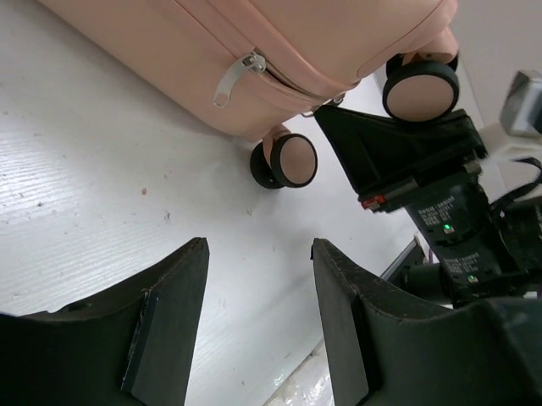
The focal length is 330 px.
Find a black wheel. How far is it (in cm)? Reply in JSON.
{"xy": [420, 93], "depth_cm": 25.0}
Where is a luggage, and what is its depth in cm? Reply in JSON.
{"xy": [249, 65], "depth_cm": 21.6}
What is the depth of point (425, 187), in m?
0.264
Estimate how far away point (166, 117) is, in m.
0.296
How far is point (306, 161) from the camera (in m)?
0.346
